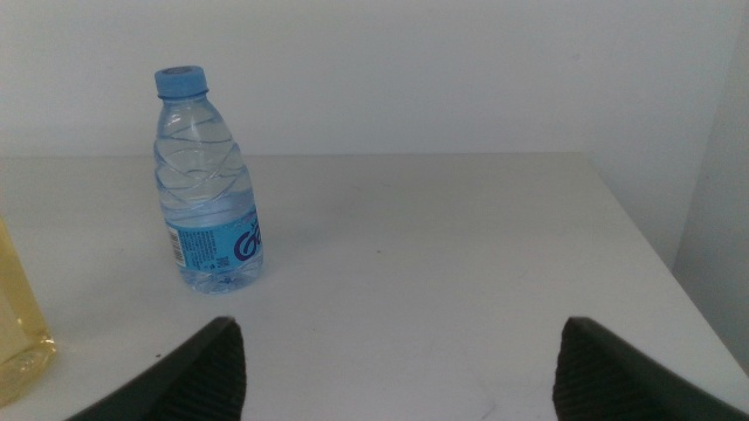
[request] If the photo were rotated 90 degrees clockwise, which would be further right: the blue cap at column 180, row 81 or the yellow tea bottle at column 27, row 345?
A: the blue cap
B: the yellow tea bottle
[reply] A
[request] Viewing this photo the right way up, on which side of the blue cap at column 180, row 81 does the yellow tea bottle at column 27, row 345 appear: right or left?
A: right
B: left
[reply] B
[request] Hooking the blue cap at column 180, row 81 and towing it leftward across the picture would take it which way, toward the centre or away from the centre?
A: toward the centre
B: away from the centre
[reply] B
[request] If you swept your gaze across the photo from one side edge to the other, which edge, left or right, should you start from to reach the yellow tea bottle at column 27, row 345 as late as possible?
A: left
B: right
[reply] B
